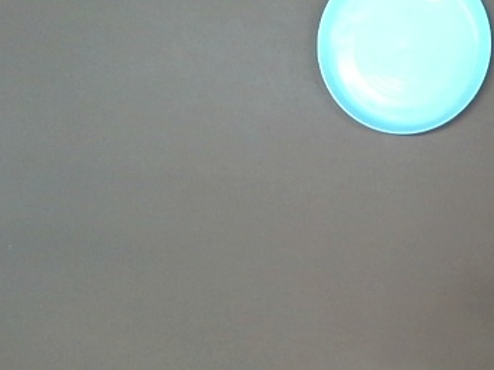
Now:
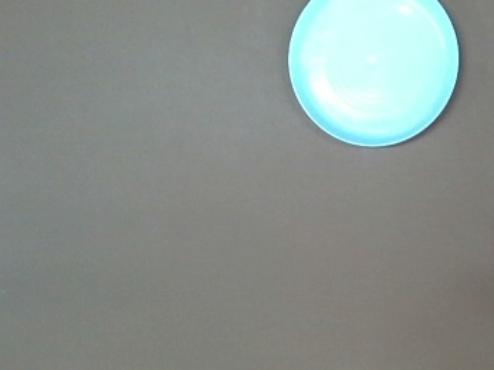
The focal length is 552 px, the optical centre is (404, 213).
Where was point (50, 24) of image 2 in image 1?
out of view
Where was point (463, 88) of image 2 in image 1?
[492, 83]
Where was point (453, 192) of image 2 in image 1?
[472, 187]
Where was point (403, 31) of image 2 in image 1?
[437, 19]
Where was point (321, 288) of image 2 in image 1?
[329, 272]
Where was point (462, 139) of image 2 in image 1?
[485, 135]
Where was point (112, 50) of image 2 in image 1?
[139, 12]
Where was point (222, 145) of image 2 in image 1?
[242, 119]
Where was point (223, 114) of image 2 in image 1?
[246, 87]
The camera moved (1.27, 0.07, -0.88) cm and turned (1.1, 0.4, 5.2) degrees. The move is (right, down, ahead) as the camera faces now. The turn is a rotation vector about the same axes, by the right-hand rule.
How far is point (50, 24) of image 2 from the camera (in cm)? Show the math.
In image 1: out of view, so can't triangulate
Depth by eye ≈ 62.7 cm
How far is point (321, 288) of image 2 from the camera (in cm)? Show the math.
In image 1: (329, 272)
Lens distortion: small
Corrected for the turn = (329, 272) rotated by (-1.1, -0.4, -5.2) degrees = (331, 290)
Parallax in x = 331 - 321 = 10 px
Pixels from centre = 331 - 404 = -73 px
Depth = (focal length * move right - pixels from centre * move ahead) / parallax = (552 * 1.27 - (-73) * (-0.88)) / 10 = (701.04 - 64.24) / 10 = 636.8 / 10 = 63.7 cm
